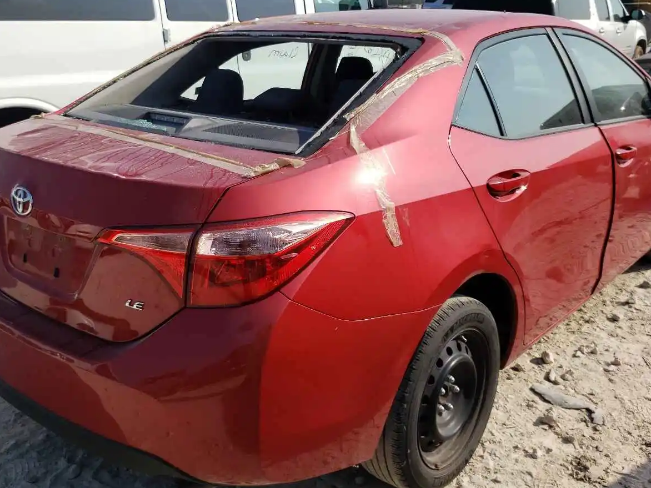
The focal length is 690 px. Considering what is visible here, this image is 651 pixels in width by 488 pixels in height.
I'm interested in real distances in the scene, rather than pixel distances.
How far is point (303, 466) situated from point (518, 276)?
1.12 m

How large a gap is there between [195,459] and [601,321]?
9.05 feet

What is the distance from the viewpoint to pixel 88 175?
6.21ft

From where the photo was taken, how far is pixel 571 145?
9.37 feet

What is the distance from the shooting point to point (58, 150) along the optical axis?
2086mm

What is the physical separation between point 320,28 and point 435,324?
129 cm

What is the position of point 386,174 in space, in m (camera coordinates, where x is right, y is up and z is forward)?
(0.18, 0.20, 2.00)

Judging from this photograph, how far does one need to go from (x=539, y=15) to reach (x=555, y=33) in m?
0.14

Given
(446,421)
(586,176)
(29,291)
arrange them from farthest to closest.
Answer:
(586,176), (446,421), (29,291)

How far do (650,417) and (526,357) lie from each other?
64cm

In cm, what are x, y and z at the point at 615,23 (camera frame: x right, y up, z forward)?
(562, 429, 1348)

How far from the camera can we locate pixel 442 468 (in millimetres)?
2409

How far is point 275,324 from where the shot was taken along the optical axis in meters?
1.72

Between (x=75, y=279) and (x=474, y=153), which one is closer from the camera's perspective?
(x=75, y=279)

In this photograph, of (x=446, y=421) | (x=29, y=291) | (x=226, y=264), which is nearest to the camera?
(x=226, y=264)

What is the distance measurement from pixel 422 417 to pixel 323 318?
0.69 meters

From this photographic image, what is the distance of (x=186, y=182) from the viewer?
178cm

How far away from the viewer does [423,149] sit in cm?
215

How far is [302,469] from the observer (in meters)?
1.93

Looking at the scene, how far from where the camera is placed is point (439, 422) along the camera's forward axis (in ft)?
7.90

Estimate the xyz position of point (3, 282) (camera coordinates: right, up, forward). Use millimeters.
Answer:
(-1014, -121, 2161)

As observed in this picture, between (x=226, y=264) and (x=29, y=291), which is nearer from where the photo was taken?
(x=226, y=264)

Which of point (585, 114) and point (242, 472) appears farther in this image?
point (585, 114)
